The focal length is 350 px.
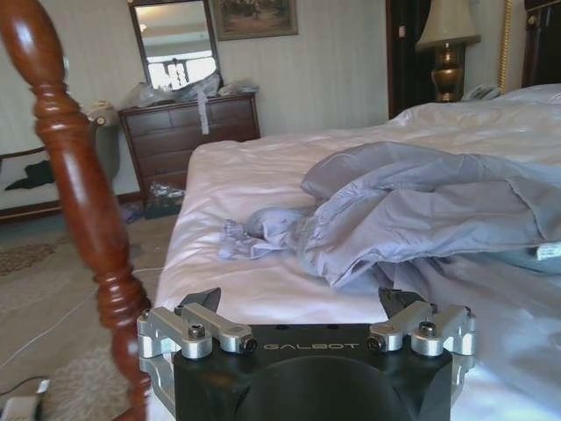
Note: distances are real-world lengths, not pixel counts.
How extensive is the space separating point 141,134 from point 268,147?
1.968 metres

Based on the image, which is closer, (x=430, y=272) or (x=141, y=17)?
(x=430, y=272)

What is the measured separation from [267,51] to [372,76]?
3.901ft

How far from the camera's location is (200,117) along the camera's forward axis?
3.047 m

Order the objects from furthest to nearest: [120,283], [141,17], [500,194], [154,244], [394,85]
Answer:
[394,85] > [141,17] > [154,244] > [120,283] > [500,194]

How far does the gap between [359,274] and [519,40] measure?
103.48 inches

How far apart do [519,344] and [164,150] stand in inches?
124.29

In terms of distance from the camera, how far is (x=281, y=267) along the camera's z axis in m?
0.410

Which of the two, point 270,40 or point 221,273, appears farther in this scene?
point 270,40

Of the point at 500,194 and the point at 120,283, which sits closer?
the point at 500,194

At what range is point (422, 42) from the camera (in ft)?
8.306

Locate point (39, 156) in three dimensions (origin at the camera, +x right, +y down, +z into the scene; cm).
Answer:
(-224.0, -54.1, 316.3)

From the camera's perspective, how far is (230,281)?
38.4cm

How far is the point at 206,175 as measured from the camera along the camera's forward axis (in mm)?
1003

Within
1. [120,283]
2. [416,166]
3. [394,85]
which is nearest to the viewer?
[416,166]

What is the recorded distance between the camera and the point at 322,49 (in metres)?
3.602

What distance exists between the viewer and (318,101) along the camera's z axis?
3.752 meters

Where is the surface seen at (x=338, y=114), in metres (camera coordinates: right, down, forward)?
(0.632, -1.120, 3.842)

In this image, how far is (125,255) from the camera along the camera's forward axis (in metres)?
0.683

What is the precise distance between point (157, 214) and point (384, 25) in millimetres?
3042

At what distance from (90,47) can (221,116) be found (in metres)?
1.363

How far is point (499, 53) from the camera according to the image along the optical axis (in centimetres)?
237.4

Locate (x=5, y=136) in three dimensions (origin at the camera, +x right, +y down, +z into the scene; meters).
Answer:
(-2.574, -0.732, 3.185)
